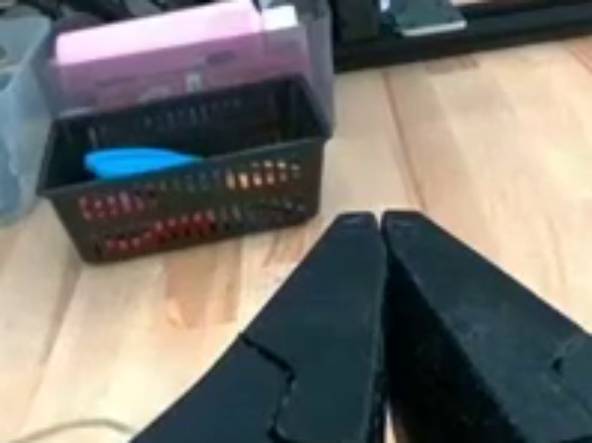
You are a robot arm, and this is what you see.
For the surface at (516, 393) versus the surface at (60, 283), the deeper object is the surface at (60, 283).
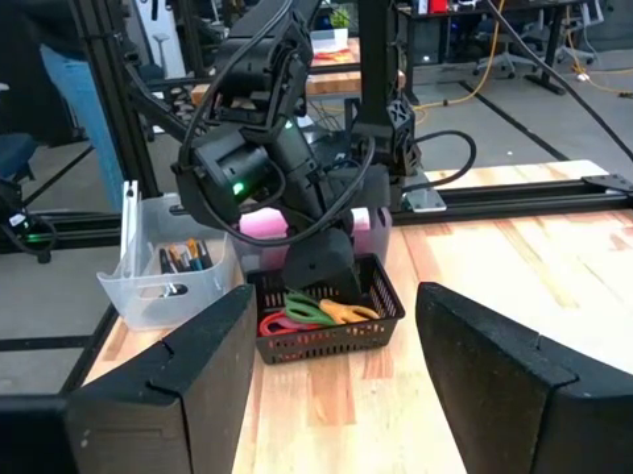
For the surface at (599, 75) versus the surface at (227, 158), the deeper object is the surface at (599, 75).
